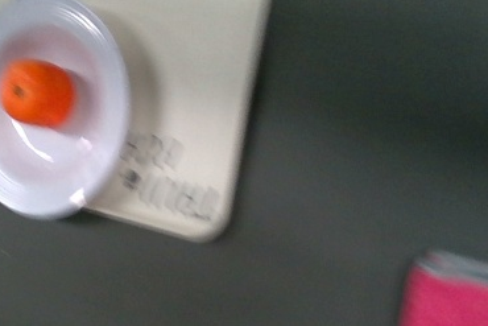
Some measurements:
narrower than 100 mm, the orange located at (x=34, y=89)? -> yes
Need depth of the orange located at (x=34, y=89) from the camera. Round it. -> 0.48 m
